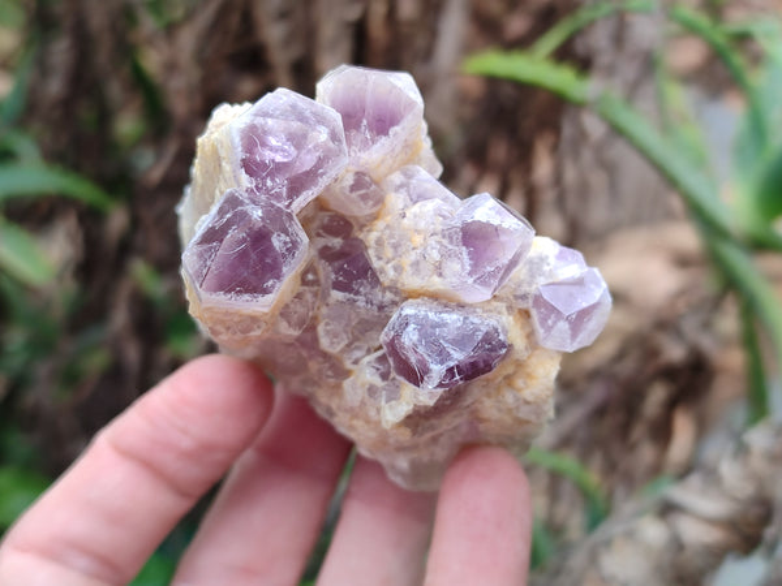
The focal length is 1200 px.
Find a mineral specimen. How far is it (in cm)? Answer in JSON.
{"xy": [378, 276], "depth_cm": 21.8}
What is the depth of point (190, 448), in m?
0.23
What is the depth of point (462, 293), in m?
0.21
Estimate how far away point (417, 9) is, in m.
0.31
